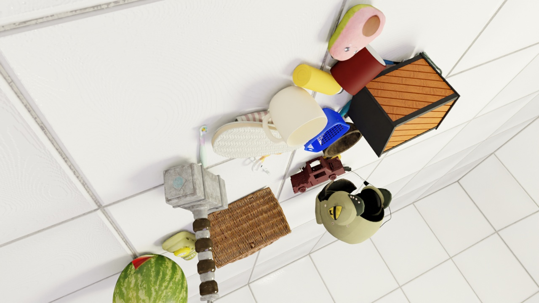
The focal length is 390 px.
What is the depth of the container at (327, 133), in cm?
96.3
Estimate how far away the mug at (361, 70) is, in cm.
78.1
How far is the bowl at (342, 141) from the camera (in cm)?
105.6
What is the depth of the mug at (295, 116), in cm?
77.4
